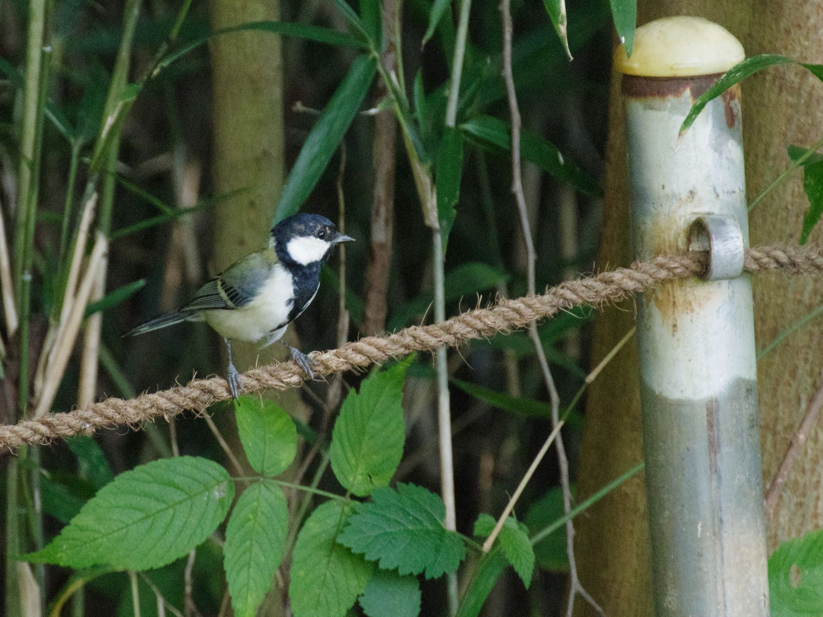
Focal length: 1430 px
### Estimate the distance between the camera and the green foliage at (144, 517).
86.2 cm or so.

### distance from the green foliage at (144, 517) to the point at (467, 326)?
I'd say 22.6 cm.

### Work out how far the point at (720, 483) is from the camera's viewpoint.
Its depth is about 80.5 cm.

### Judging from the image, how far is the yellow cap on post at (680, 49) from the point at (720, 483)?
I get 24.3 cm.

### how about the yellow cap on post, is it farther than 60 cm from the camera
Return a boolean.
True

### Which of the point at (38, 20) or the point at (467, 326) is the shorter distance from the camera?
The point at (467, 326) is the nearer one.

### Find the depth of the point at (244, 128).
The depth is 112.3 cm.

